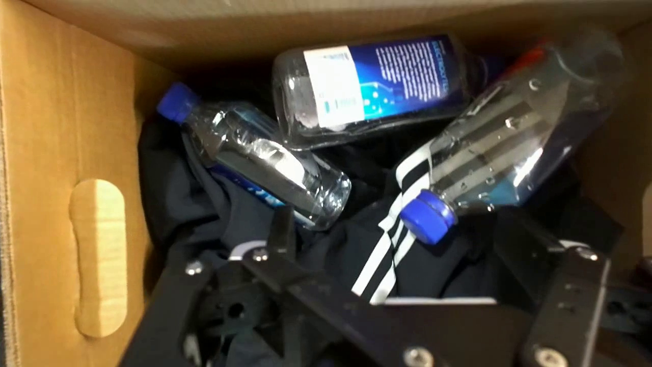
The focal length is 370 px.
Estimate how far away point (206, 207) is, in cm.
31.1
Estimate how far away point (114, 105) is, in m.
0.28
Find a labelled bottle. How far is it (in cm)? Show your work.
Location: (377, 86)
Edge pixels: (274, 103), (469, 75)
Span in the image = √((469 − 274)² + (103 − 75)²) = 197 px
Physical span ≈ 13.6 cm
Distance = focal length × physical span ÷ span in the image = 370 × 13.6 ÷ 197 = 25.5 cm
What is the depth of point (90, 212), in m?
0.24
